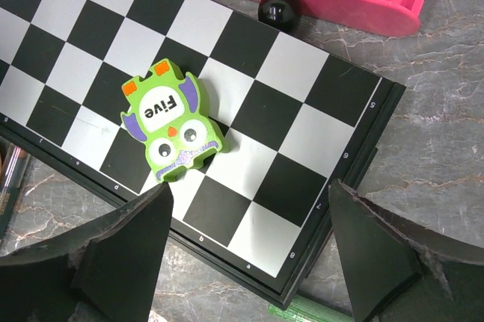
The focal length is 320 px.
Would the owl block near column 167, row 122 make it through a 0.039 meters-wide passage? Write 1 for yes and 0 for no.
0

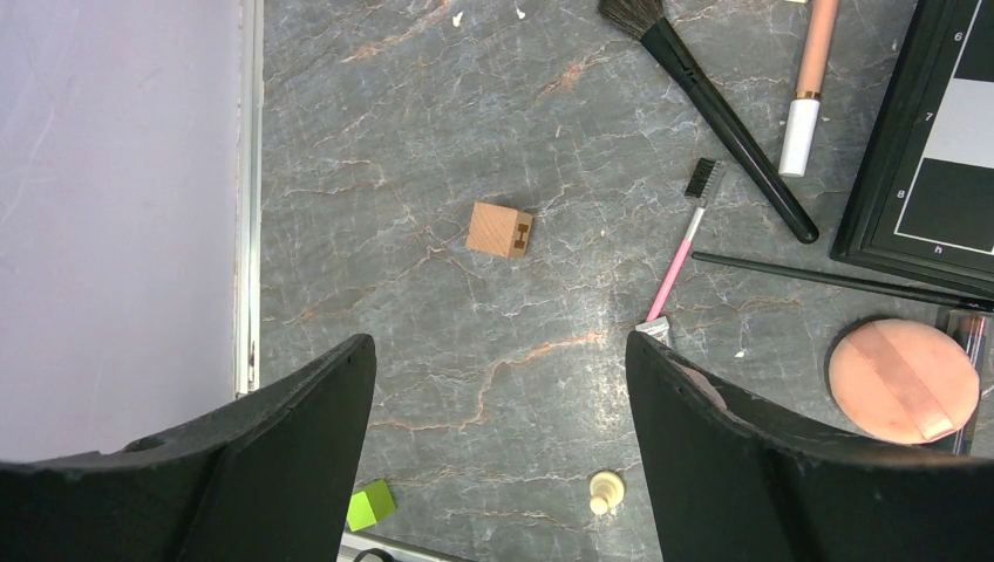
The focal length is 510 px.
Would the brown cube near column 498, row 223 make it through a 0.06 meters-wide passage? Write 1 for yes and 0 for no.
1

